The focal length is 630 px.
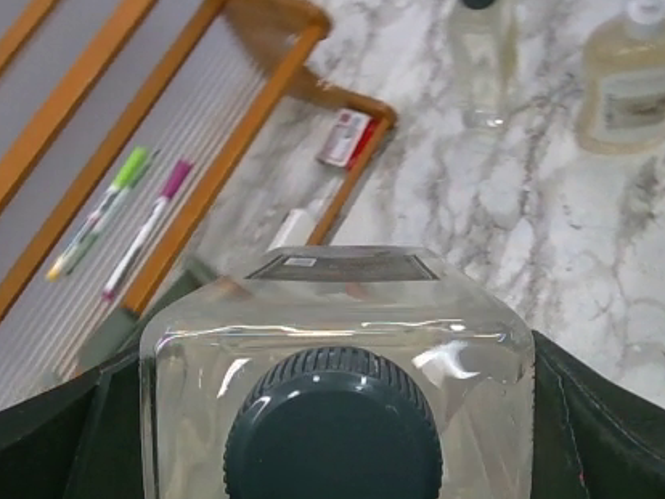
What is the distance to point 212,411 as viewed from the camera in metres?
0.115

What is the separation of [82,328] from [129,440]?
1.533ft

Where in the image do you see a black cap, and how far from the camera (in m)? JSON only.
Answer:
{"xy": [334, 417], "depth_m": 0.097}

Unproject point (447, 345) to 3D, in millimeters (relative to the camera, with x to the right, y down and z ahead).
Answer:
(21, 18, 114)

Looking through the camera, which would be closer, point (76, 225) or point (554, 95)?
point (76, 225)

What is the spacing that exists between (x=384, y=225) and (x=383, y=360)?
57.6 centimetres

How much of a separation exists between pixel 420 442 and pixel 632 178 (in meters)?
0.599

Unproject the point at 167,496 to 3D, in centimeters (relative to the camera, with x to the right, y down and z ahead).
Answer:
(-3.0, 4.5, 11.5)

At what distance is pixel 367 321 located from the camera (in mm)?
116

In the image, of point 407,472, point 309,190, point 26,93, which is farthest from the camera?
point 309,190

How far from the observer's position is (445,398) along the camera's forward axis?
112mm

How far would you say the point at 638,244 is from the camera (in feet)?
1.917

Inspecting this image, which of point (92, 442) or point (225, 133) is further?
point (225, 133)

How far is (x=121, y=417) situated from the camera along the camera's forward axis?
0.109 m

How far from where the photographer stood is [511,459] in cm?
11.3

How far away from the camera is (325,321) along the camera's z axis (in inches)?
4.56

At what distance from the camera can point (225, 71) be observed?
62.2 cm

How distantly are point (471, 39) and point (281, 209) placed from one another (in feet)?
0.929
